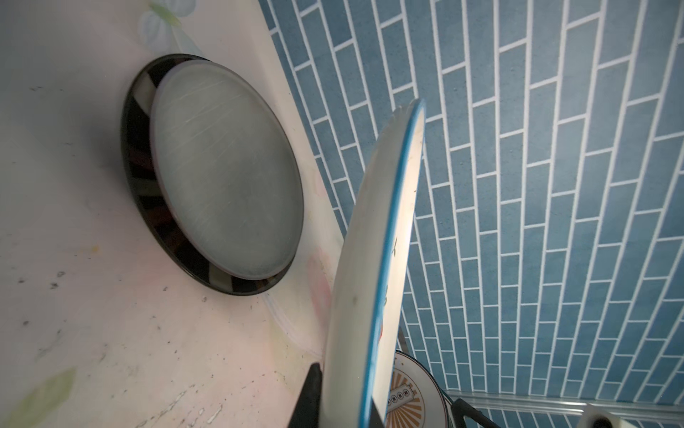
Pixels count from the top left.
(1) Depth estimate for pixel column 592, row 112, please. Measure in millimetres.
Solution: 379 millimetres
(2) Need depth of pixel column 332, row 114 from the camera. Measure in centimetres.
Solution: 47.3 centimetres
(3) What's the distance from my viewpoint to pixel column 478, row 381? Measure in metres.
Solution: 0.800 metres
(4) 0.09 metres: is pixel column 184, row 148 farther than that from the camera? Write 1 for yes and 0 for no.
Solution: 1
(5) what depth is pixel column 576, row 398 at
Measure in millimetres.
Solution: 729 millimetres
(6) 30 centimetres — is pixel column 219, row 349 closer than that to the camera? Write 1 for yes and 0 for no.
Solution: 1
